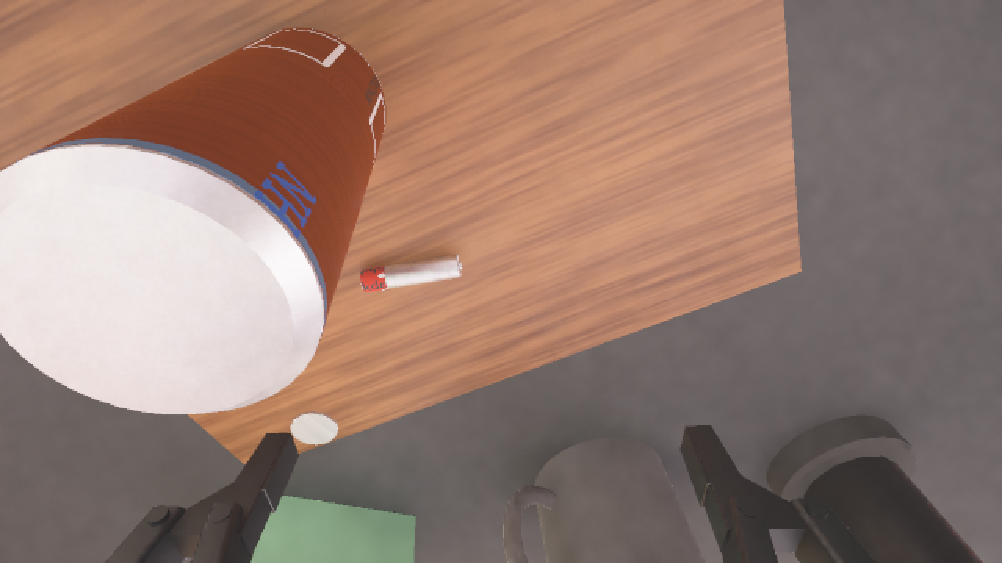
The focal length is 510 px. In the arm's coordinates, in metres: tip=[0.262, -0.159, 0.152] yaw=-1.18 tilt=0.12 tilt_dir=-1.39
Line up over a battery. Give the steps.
Battery: pixel (410, 272)
Going straight down, the gripper lands at: (468, 248)
Gap right in the picture ≈ -0.026 m
Gap up in the picture ≈ -0.005 m
Picture right, in the arm's axes = (cos(yaw), sin(yaw)) = (cos(-1.18), sin(-1.18)) = (0.381, -0.925)
Picture up, in the arm's axes = (-sin(yaw), cos(yaw)) = (0.925, 0.381)
Move = gap right × picture right + gap up × picture up = -0.026 × (0.381, -0.925) + (-0.005) × (0.925, 0.381) = (-0.015, 0.022) m
New position = tip + move = (0.262, -0.159) + (-0.015, 0.022) = (0.247, -0.137) m
Distance to move = √((-0.015)² + 0.022²) = 0.027 m
Lined up already (within 0.02 m)? 0.027 ≥ 0.02, so no
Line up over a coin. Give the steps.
Coin: pixel (313, 427)
Going straight down, the gripper lands at: (468, 248)
Gap right in the picture ≈ -0.093 m
Gap up in the picture ≈ -0.105 m
Picture right, in the arm's axes = (cos(yaw), sin(yaw)) = (cos(-1.18), sin(-1.18)) = (0.381, -0.925)
Picture up, in the arm's axes = (-sin(yaw), cos(yaw)) = (0.925, 0.381)
Move = gap right × picture right + gap up × picture up = -0.093 × (0.381, -0.925) + (-0.105) × (0.925, 0.381) = (-0.133, 0.046) m
New position = tip + move = (0.262, -0.159) + (-0.133, 0.046) = (0.129, -0.113) m
Distance to move = √((-0.133)² + 0.046²) = 0.141 m
Lined up already (within 0.02 m)? 0.141 ≥ 0.02, so no
